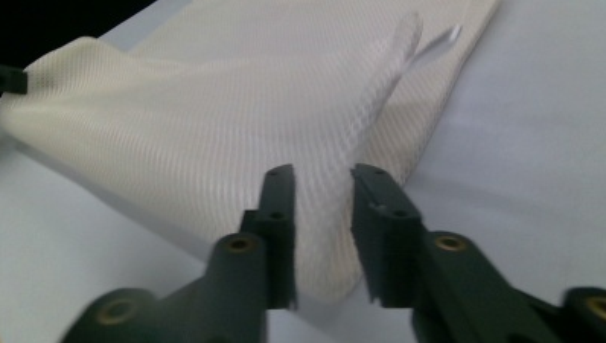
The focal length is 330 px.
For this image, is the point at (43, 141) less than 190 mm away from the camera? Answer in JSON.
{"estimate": false}
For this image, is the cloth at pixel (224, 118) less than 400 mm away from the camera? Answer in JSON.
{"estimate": true}
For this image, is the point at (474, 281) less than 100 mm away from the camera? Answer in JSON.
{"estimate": true}
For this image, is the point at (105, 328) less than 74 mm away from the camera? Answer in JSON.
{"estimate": true}
